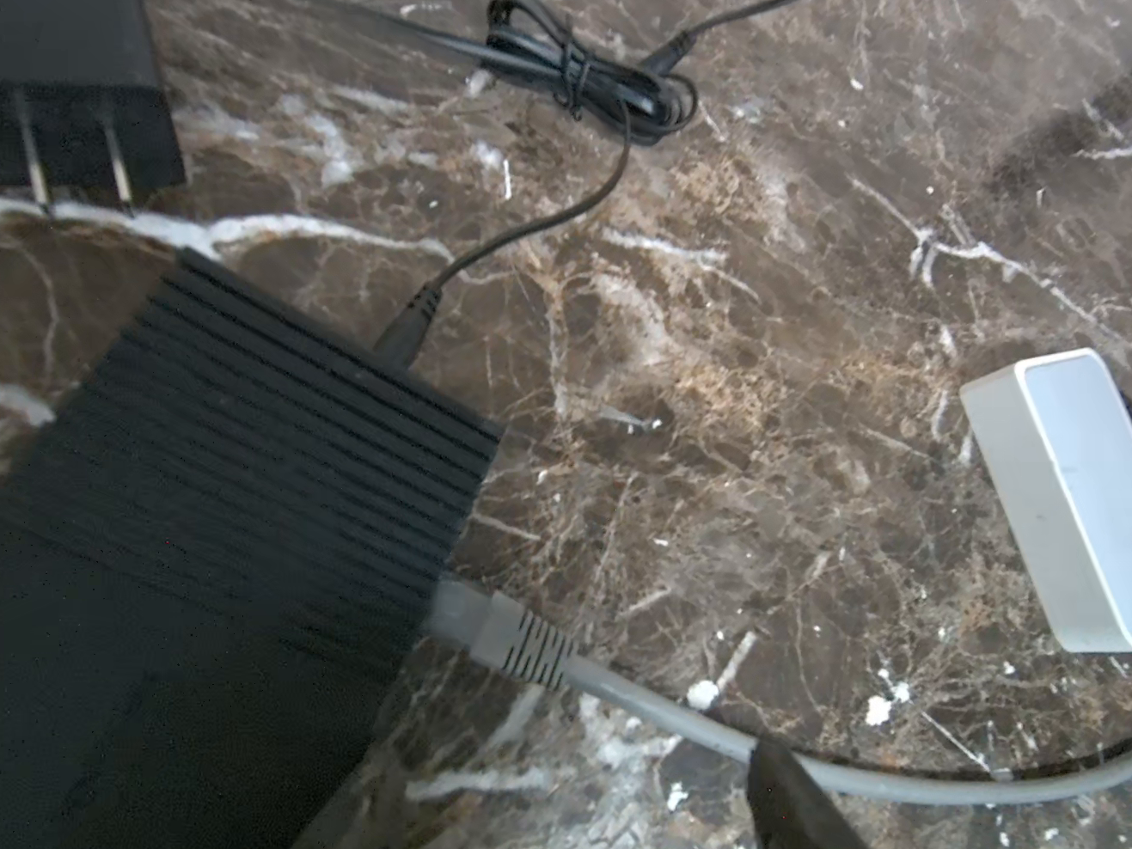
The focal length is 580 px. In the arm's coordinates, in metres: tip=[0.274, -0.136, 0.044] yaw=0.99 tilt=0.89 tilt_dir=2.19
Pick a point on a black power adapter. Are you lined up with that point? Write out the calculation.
Black power adapter: at (28, 15)
Where the gripper would land if lowered straight down: (498, 759)
Gap right in the picture ≈ -0.101 m
Gap up in the picture ≈ 0.120 m
Picture right, in the arm's axes = (cos(yaw), sin(yaw)) = (cos(0.99), sin(0.99)) = (0.549, 0.836)
Picture up, in the arm's axes = (-sin(yaw), cos(yaw)) = (-0.836, 0.549)
Move = gap right * picture right + gap up * picture up = -0.101 * (0.549, 0.836) + 0.120 * (-0.836, 0.549) = (-0.156, -0.019) m
Target = tip + move = (0.274, -0.136) + (-0.156, -0.019) = (0.118, -0.155) m
Distance to move = sqrt((-0.156)^2 + (-0.019)^2) = 0.157 m
Lined up (within 0.02 m)? 0.157 >= 0.02, so no
